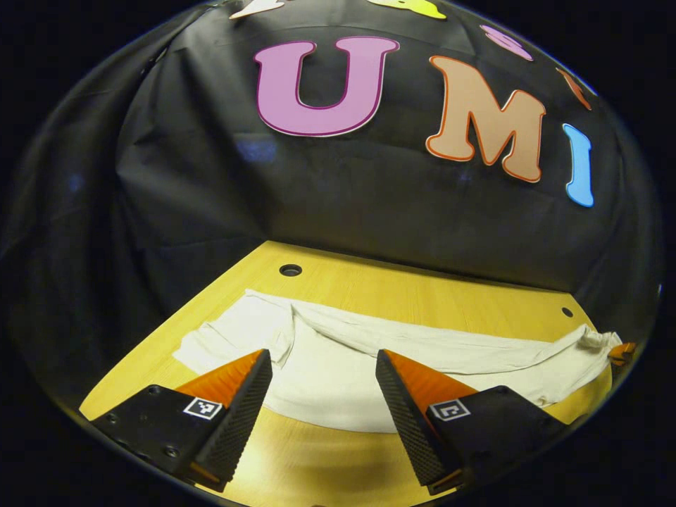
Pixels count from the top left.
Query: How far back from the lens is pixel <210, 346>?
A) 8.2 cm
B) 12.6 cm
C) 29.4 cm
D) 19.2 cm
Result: C)
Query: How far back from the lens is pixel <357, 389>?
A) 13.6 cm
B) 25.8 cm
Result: B)
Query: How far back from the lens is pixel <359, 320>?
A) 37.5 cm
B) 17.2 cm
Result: A)
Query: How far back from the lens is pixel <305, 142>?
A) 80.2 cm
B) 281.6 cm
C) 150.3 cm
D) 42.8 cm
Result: D)
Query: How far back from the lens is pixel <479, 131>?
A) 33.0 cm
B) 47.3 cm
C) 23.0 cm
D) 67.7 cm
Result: A)
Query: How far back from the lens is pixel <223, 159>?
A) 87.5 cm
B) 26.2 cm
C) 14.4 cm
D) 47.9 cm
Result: D)
